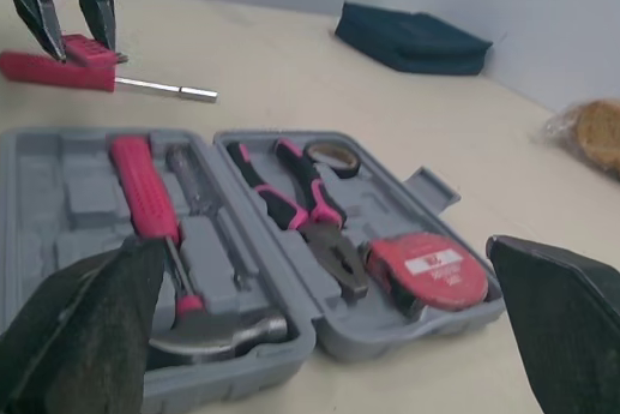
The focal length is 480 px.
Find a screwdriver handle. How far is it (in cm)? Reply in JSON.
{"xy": [154, 214], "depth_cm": 25.8}
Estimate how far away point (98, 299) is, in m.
0.069
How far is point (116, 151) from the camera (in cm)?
30.4
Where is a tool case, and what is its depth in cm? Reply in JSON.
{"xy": [62, 213], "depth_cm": 26.1}
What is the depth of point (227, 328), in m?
0.215
